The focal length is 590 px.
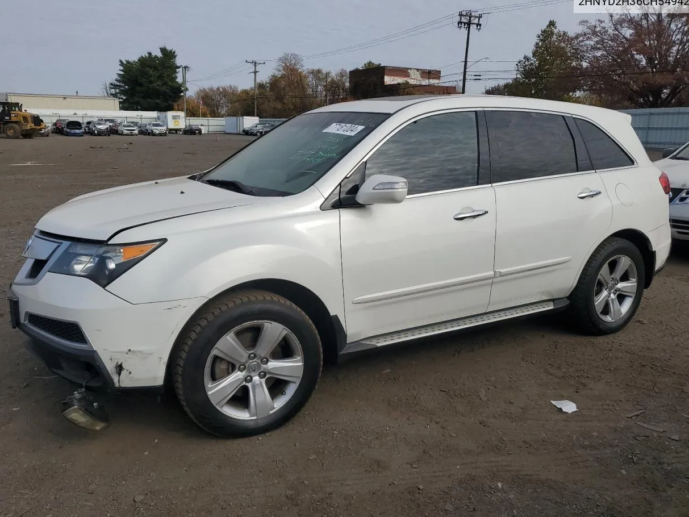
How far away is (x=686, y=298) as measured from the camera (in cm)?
573

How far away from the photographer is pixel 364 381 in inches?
154

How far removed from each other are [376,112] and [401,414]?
1902 millimetres

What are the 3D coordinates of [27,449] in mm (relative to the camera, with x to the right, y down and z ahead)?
(-1659, 1000, 3065)

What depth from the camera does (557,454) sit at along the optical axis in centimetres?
308

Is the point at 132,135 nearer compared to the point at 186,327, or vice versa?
the point at 186,327

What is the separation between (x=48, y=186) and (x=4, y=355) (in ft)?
38.0

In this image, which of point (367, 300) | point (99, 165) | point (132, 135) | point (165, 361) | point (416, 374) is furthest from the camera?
point (132, 135)

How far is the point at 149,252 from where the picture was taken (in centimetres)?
284

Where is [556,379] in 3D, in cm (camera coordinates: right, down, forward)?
(143, 82, 396)

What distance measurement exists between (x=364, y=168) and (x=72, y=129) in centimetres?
5757

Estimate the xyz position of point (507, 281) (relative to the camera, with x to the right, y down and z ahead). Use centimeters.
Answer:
(110, 15, 394)

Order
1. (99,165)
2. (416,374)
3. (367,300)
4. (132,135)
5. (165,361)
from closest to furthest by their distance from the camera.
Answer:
1. (165,361)
2. (367,300)
3. (416,374)
4. (99,165)
5. (132,135)

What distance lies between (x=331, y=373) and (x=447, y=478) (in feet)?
4.39

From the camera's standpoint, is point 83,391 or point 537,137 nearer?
point 83,391

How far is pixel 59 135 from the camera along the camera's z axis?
56710 millimetres

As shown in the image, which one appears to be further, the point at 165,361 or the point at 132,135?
the point at 132,135

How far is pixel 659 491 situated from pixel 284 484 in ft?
5.82

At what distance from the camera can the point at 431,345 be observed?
4.52m

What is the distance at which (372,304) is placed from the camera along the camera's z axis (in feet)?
11.3

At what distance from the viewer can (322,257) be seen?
3217 mm

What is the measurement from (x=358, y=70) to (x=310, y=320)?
7214 cm

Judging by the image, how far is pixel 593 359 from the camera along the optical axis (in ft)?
14.1
